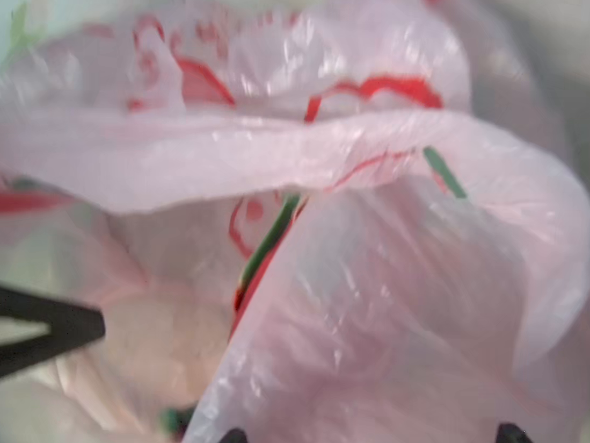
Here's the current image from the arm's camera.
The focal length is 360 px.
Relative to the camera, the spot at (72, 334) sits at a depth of 0.162 m.
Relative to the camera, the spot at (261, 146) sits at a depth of 0.114 m.
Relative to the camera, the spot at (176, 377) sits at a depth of 0.249 m.
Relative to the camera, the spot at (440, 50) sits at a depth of 0.103 m.
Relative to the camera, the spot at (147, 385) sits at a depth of 0.260 m.
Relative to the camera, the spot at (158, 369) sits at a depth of 0.258 m.
